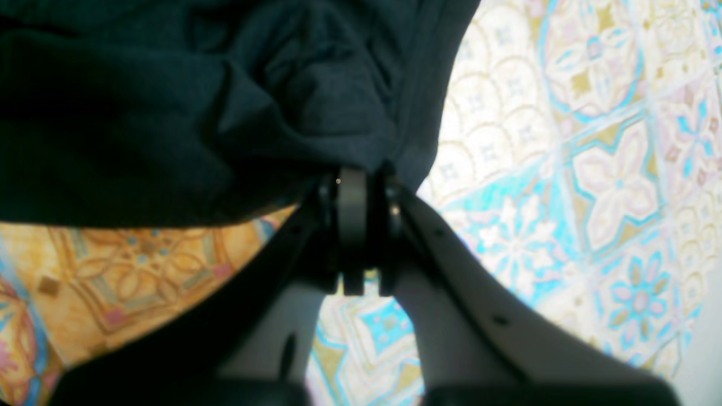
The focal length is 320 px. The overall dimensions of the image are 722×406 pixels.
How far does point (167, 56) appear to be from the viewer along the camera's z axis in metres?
0.11

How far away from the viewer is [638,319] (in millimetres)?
228

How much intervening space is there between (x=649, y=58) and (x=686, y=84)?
4.5cm

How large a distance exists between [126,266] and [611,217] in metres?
0.28

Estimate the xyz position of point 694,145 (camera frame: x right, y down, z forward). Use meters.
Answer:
(0.247, -0.043, 0.229)

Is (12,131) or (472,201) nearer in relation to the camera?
(12,131)

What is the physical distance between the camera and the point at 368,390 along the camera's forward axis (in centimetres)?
17.2

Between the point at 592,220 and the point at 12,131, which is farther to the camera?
the point at 592,220

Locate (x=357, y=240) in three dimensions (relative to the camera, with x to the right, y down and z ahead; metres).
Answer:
(-0.001, 0.012, 0.098)

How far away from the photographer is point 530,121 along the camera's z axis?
0.18m

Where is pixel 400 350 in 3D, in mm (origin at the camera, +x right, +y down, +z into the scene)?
(22, 81, 175)

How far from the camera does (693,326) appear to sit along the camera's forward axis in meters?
0.25

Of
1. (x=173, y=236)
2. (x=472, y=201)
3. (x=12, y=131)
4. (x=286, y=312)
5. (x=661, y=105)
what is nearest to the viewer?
(x=286, y=312)

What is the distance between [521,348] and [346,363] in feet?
0.45

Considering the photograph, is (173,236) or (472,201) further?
(472,201)

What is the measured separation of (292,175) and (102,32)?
3.11 inches

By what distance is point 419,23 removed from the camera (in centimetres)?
14.3

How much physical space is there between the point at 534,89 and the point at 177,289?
214 mm

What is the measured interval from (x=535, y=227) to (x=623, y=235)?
0.08m

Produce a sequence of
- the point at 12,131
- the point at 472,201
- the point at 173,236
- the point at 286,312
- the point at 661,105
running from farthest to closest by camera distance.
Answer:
the point at 661,105, the point at 472,201, the point at 173,236, the point at 12,131, the point at 286,312

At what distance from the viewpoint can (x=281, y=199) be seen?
13.0 cm

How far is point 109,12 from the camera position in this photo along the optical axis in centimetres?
10.8

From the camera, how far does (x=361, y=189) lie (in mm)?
99
